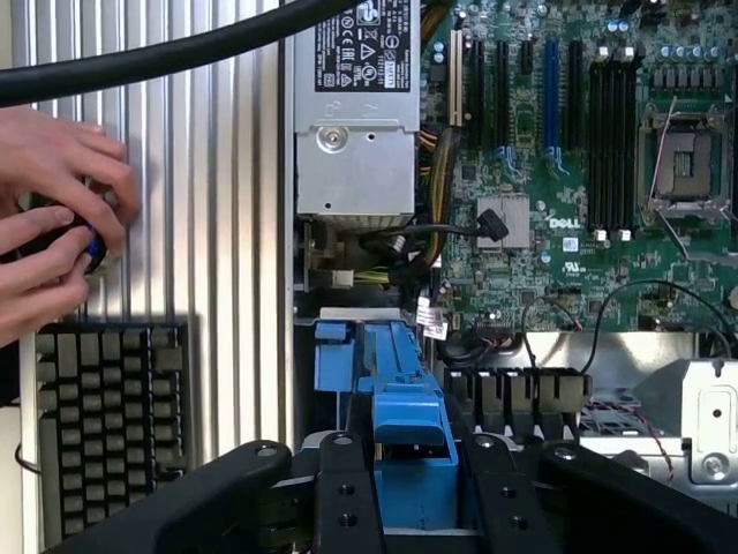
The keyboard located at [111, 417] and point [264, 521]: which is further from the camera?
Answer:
The keyboard located at [111, 417].
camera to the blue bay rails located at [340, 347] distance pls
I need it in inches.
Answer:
10.0 in.
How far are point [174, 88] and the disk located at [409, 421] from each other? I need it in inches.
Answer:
15.8 in.
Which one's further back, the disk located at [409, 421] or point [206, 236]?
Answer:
Point [206, 236].
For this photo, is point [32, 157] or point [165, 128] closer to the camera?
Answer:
Point [32, 157].
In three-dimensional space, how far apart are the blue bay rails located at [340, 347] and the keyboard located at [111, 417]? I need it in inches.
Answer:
9.8 in.
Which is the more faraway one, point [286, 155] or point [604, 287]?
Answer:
Point [604, 287].
